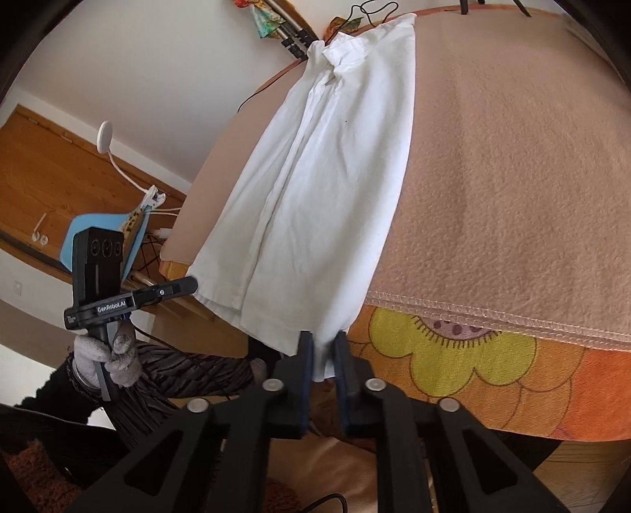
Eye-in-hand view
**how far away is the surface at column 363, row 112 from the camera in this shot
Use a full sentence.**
The depth of the surface at column 363, row 112 is 160 mm.

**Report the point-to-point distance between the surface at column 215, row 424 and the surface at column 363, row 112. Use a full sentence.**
The real-world distance between the surface at column 215, row 424 and the surface at column 363, row 112 is approximately 213 mm.

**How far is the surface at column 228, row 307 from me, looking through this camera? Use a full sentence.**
The estimated depth of the surface at column 228, row 307 from the camera is 193 mm.

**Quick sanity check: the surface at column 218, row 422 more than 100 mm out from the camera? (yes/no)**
No.

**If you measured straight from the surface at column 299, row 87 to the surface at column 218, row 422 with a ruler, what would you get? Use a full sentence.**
A straight line from the surface at column 299, row 87 to the surface at column 218, row 422 would be 389 mm long.

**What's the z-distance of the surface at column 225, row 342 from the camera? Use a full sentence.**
The surface at column 225, row 342 appears at a camera distance of 832 mm.

